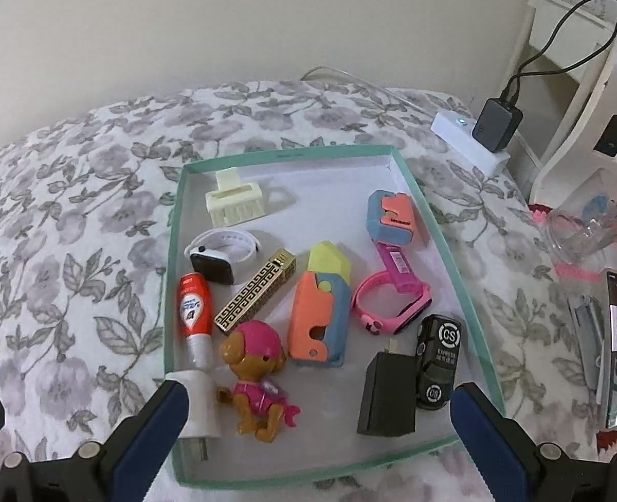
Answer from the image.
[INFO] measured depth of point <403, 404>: 164 mm
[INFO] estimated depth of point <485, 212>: 315 mm
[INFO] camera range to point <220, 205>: 261 mm
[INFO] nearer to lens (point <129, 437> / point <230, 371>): point <129, 437>
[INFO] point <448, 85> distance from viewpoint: 494 mm
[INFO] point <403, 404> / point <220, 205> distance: 207 mm
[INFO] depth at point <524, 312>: 243 mm
